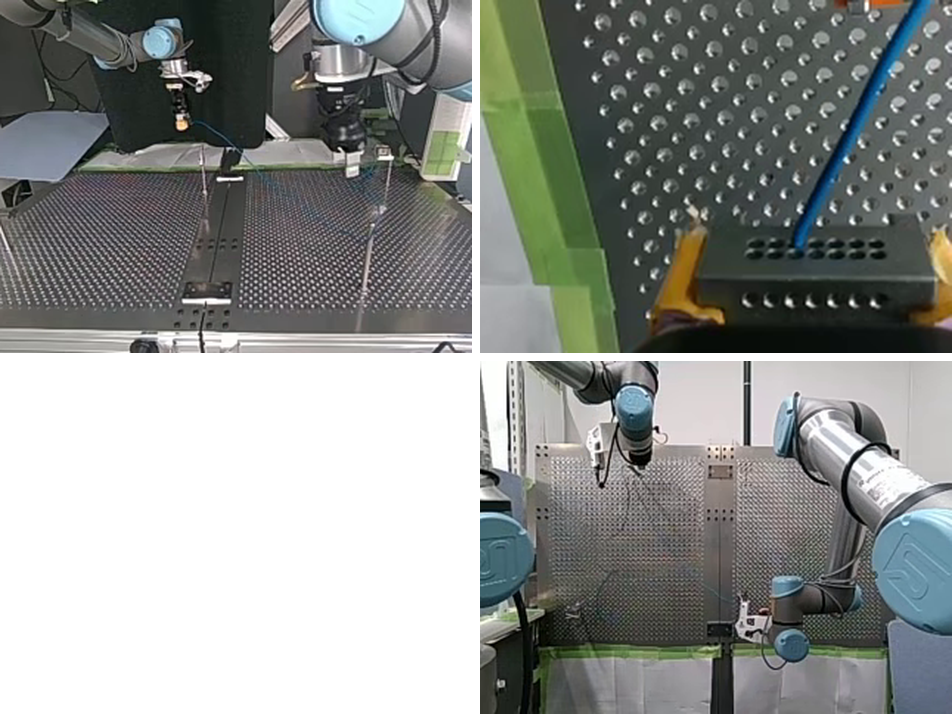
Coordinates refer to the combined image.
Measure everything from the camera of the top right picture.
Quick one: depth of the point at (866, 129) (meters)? The point at (866, 129) sits about 0.367 m away.
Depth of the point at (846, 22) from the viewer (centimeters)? The depth is 34.6 cm.
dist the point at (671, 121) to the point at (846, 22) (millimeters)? approx 116 mm
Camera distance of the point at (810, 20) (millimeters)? Looks like 350 mm.
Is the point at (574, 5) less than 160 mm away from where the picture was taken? no
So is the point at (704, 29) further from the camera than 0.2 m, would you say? yes
